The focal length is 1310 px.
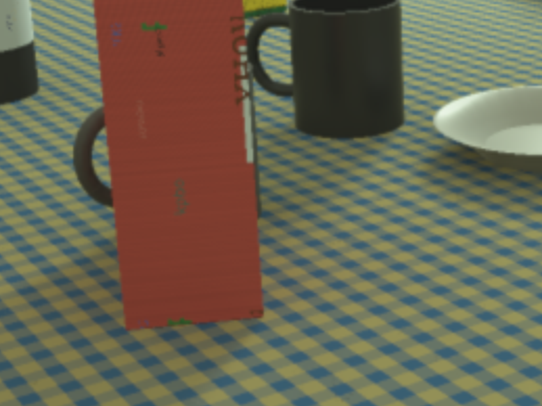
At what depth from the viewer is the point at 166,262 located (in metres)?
0.600

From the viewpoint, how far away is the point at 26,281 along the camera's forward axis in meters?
0.672

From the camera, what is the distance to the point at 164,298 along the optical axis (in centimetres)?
60.6

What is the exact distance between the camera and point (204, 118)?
0.578m

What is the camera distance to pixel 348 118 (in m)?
0.853

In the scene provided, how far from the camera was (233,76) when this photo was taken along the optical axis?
0.572 meters

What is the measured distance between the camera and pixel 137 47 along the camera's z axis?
0.565m

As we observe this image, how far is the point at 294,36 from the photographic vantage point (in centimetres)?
85.8

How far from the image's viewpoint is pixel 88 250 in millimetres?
706
